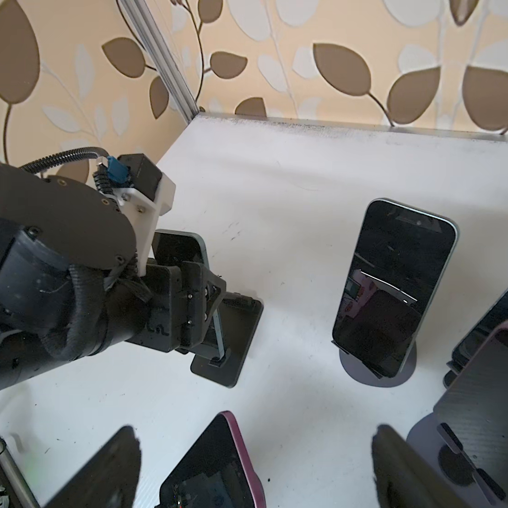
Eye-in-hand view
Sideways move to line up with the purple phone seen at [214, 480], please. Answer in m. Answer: Left by 0.030 metres.
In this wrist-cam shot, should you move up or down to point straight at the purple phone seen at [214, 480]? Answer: Down.
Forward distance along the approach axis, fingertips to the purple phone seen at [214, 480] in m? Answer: 0.081 metres.
